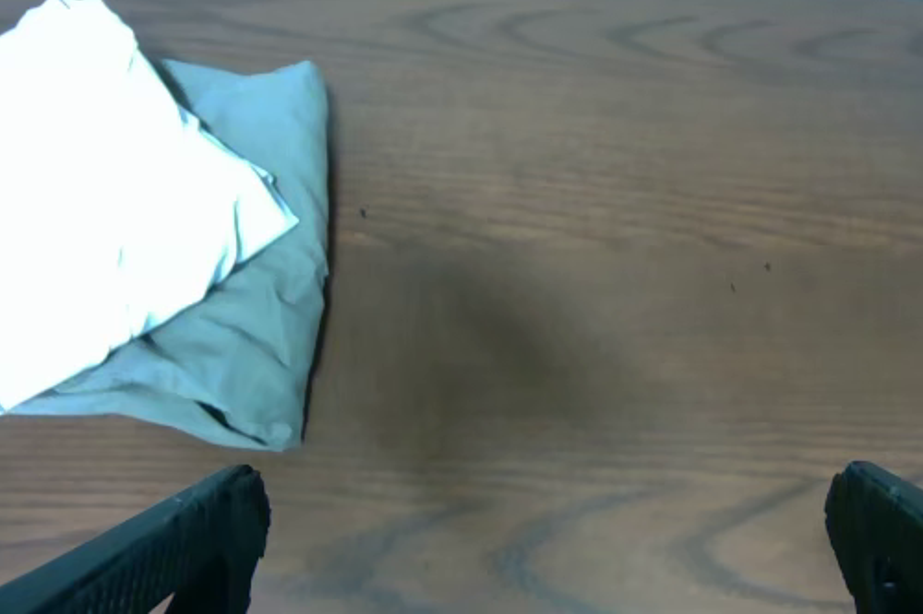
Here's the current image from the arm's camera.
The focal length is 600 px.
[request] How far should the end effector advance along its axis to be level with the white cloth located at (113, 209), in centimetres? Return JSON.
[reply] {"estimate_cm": 24.4}
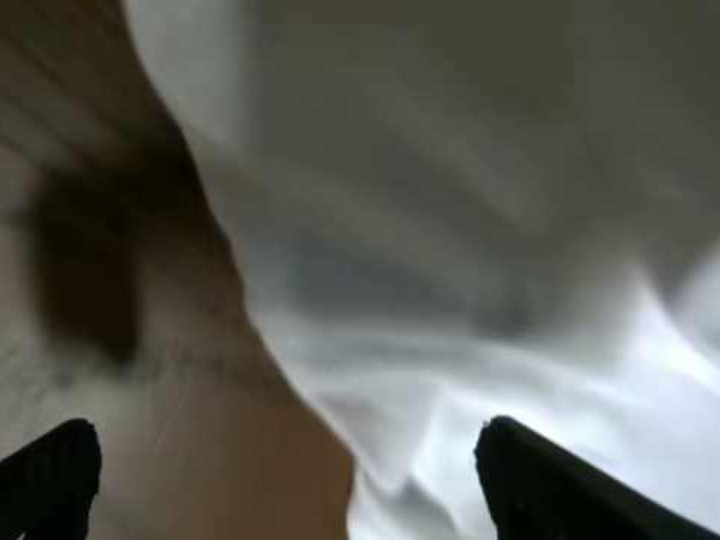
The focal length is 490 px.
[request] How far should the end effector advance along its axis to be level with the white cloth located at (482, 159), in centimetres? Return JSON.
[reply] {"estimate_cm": 3.6}
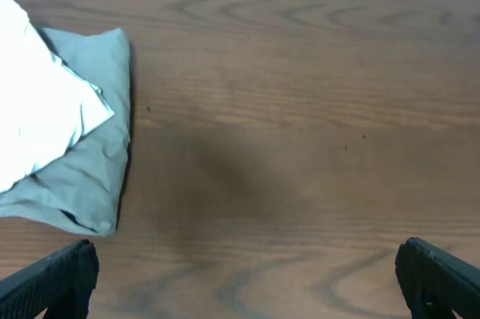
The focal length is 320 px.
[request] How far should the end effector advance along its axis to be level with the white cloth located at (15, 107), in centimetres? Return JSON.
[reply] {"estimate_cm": 24.3}
